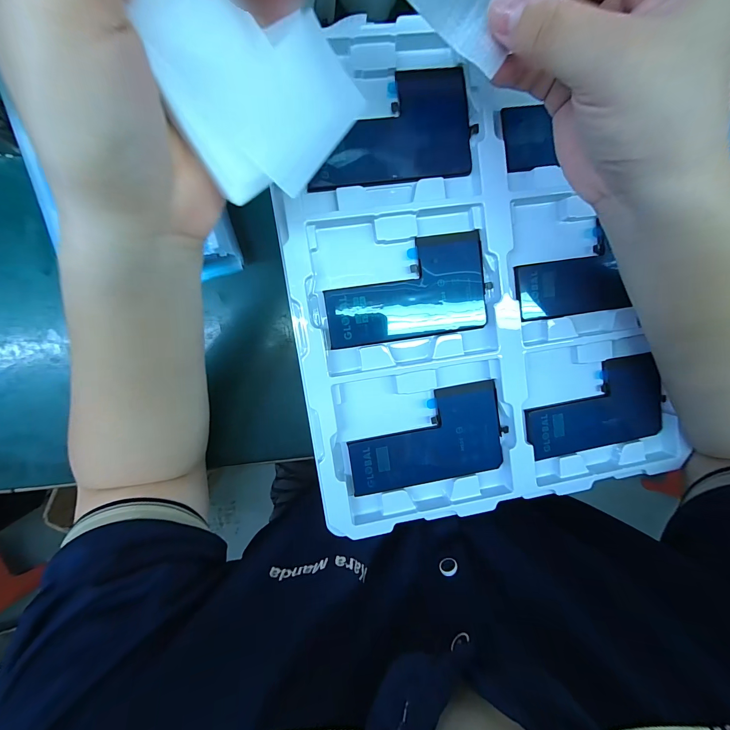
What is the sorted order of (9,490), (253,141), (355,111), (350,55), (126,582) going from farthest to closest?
(9,490) > (350,55) > (126,582) > (355,111) > (253,141)

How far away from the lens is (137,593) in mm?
177

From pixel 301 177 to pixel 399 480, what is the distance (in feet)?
0.625

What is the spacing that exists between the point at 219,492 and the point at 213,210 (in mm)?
1030

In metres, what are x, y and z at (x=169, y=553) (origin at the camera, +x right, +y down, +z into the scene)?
(-0.118, 0.114, 0.198)

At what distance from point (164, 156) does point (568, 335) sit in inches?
9.93

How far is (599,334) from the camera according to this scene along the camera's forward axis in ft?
0.774

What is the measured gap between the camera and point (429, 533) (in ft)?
0.779

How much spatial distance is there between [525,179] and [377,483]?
23.3 centimetres

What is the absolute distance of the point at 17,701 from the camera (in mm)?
150

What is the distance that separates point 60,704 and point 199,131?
248 mm

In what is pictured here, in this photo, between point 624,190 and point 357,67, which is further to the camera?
point 357,67

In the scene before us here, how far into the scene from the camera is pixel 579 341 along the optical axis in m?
0.235

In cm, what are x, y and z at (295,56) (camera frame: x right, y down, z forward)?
(-2.8, -12.4, 13.2)

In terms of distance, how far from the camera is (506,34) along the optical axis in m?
0.144

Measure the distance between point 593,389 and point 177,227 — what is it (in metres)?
0.285

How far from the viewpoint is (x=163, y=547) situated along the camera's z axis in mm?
199

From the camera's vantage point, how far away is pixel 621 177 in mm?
155

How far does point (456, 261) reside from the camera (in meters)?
0.222

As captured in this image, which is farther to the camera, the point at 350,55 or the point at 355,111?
the point at 350,55

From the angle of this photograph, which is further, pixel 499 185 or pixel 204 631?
pixel 499 185

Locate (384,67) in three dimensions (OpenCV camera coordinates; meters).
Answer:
(0.012, -0.188, 0.206)

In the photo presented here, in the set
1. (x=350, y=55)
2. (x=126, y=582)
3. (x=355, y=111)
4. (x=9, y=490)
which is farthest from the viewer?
(x=9, y=490)
